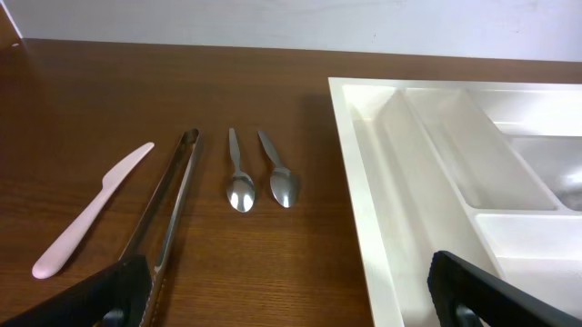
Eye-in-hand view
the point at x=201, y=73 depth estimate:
0.494 m
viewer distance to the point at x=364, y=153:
0.358 m
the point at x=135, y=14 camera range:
0.545 m
